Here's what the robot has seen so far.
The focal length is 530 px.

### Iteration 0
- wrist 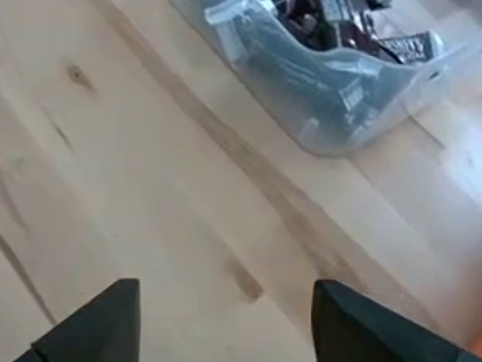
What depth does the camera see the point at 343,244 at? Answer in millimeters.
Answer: 273 millimeters.

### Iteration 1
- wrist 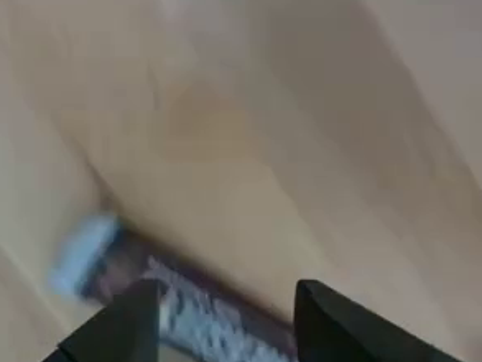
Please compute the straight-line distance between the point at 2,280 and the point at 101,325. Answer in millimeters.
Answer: 114 millimeters.
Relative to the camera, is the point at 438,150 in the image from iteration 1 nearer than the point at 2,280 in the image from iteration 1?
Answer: Yes.
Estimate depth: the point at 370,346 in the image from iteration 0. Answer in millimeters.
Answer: 83 millimeters.
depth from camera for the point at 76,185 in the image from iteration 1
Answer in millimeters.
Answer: 161 millimeters.
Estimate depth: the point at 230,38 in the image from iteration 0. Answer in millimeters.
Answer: 312 millimeters.
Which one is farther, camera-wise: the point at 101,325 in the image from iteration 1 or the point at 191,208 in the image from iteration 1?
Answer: The point at 191,208 in the image from iteration 1.
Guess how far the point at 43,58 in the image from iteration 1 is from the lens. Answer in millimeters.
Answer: 153 millimeters.
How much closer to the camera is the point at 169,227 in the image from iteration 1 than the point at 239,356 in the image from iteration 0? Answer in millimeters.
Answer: 71 millimeters.
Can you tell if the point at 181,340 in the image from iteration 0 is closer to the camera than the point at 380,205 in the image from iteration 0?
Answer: Yes.
